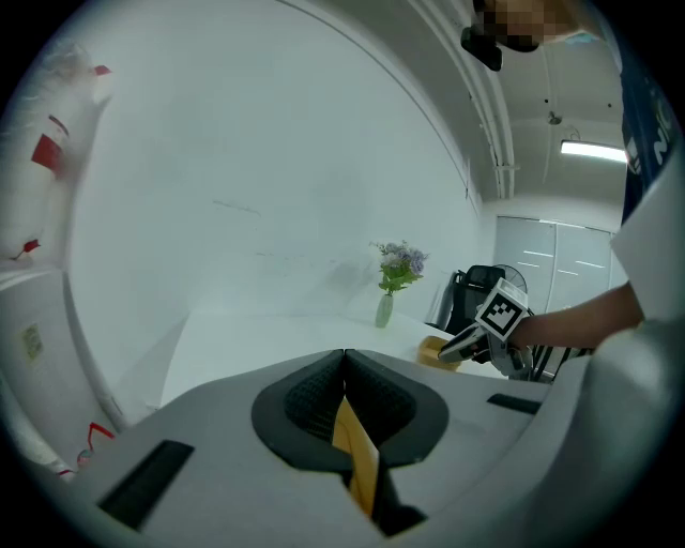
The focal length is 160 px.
(1) Find the distance between the point at (288, 241) and the point at (274, 284). (in cm) Format: JSON
Solution: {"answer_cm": 13.9}
(2) Is the point at (396, 278) nearer than 30 cm to the camera or not? Format: JSON
Solution: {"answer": false}
(3) Depth-wise, the point at (288, 241) or the point at (371, 199): which comes first? Format: JSON
Solution: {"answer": "point at (288, 241)"}
